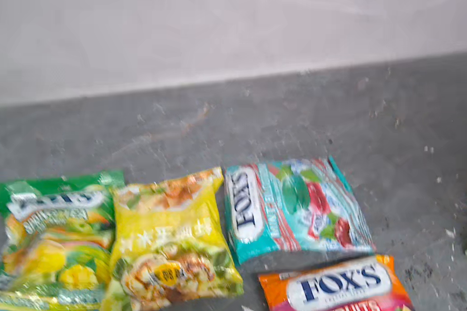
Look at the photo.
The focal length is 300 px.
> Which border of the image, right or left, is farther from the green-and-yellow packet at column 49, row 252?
Right.
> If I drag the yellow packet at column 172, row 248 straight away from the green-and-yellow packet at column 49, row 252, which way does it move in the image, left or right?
Right.
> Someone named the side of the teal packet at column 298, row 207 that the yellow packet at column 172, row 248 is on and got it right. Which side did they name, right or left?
Left.
